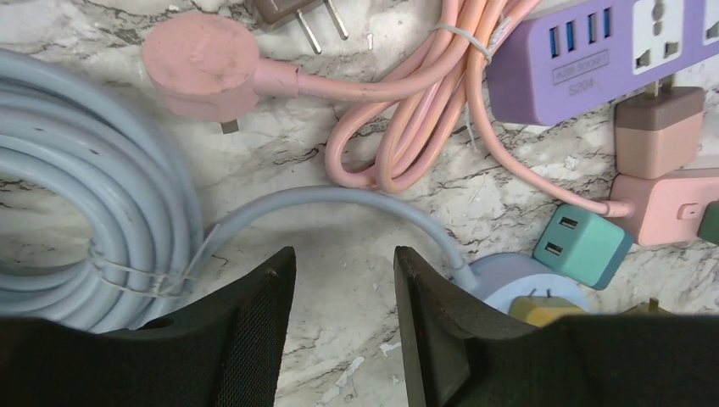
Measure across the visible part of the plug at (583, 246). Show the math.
Actual size ≈ 4.9 cm
Opposite edges: (547, 225), (618, 266)
Size in the image = √((618 - 547)² + (266 - 225)²) = 82 px
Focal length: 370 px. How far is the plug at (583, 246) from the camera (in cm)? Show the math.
Distance from the camera = focal length × actual size / size in the image = 370 × 4.9 / 82 = 22.1 cm
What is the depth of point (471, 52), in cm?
16.2
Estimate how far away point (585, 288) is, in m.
0.27
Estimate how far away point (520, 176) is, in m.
0.20
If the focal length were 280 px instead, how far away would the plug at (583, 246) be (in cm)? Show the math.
Distance from the camera = focal length × actual size / size in the image = 280 × 4.9 / 82 = 16.7 cm
